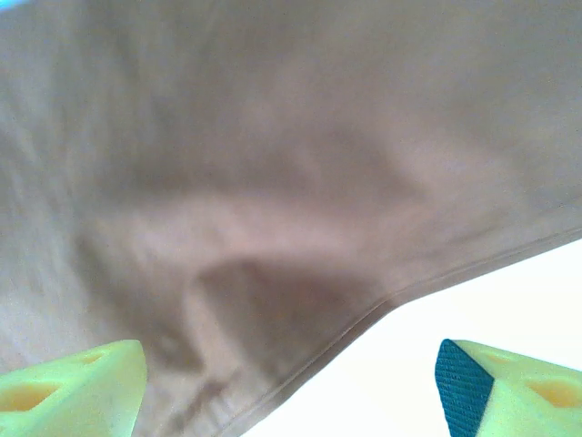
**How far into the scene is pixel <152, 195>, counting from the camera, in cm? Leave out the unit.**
20.7

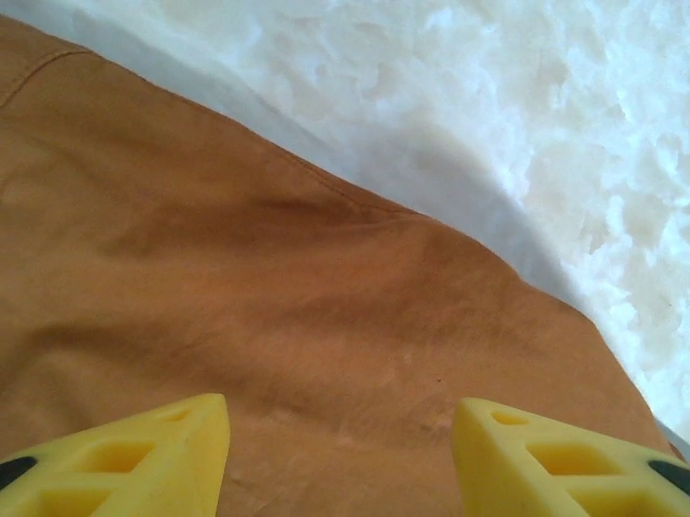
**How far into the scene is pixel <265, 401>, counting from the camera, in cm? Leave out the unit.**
17.0

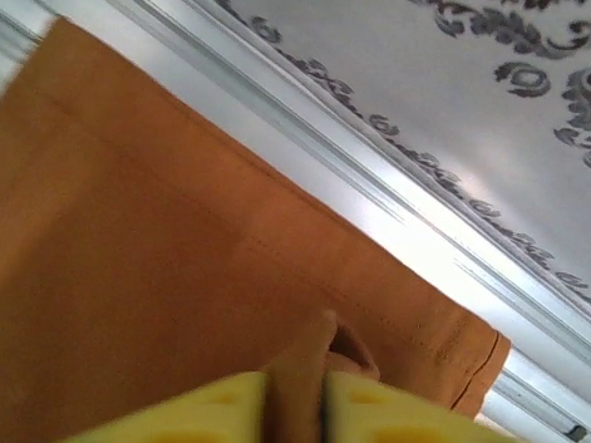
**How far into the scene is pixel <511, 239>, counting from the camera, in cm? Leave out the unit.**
22.5

